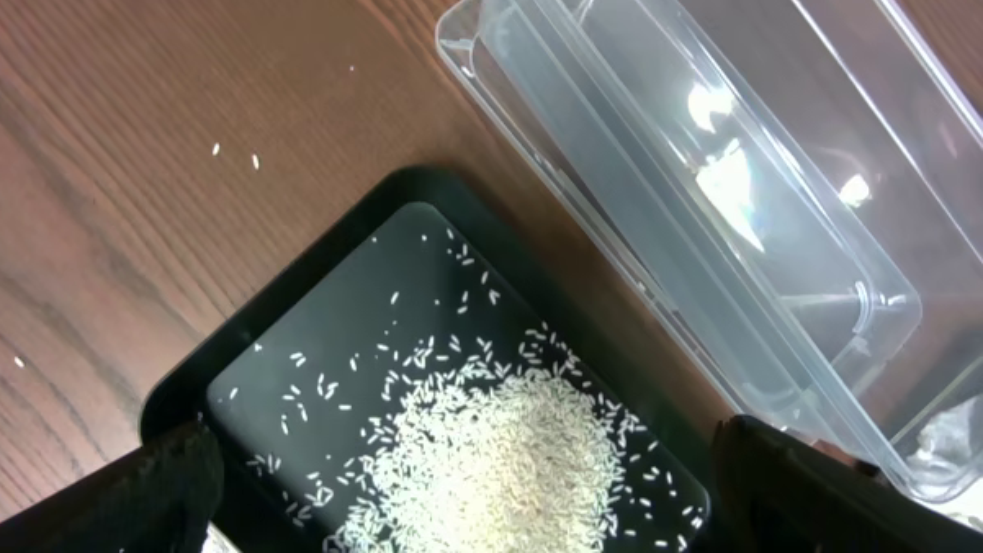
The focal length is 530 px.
Question: what's the in-plane offset to the black tray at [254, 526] from the tool tip's line
[a] 104 millimetres to the right; 163 millimetres up
[b] 104 millimetres to the right; 163 millimetres down
[c] 104 millimetres to the left; 163 millimetres down
[d] 104 millimetres to the left; 163 millimetres up
Answer: c

Question: Along the approach vector, what's the offset from the TCP to the black tray?
[a] 107 millimetres
[b] 55 millimetres
[c] 29 millimetres
Answer: a

